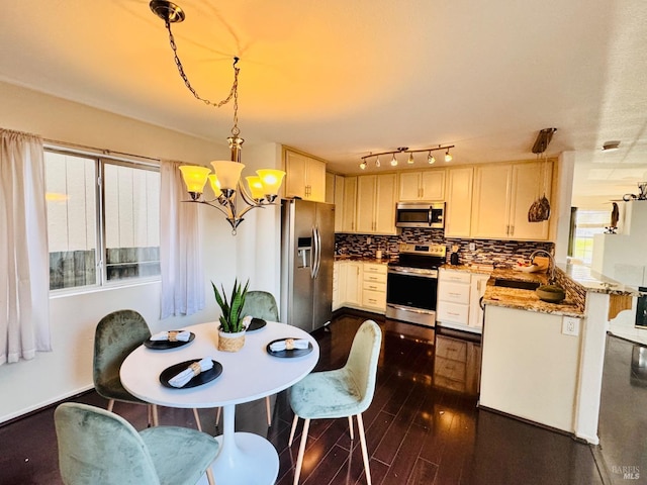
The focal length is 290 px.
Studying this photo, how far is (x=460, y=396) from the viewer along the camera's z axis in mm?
2607

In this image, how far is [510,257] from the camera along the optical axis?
4.30m

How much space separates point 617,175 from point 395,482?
5556 mm

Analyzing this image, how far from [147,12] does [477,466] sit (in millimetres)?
3062

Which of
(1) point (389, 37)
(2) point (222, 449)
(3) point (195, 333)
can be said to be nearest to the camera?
(1) point (389, 37)

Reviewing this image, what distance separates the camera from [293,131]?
3.03 m

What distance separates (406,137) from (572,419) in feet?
8.99

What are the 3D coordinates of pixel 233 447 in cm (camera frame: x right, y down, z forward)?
(-54, 122, 175)

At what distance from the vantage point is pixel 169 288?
3016 mm

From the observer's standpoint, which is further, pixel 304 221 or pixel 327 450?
pixel 304 221

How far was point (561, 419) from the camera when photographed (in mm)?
2172

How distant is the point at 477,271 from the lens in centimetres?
400

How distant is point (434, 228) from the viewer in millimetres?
4699

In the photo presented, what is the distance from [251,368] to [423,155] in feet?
11.0

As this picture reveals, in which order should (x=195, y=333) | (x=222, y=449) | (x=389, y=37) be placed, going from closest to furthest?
(x=389, y=37), (x=222, y=449), (x=195, y=333)

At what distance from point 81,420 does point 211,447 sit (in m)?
0.58

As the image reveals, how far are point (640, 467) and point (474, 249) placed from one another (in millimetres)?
2995

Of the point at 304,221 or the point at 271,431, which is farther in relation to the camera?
the point at 304,221

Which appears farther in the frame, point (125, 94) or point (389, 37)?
point (125, 94)

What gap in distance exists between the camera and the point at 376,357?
5.65 feet

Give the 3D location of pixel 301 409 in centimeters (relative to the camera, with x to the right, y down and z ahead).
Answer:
(-12, 94, 165)

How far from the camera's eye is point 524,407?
7.54 feet

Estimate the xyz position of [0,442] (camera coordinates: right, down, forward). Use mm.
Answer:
(-2161, 1336, 1968)
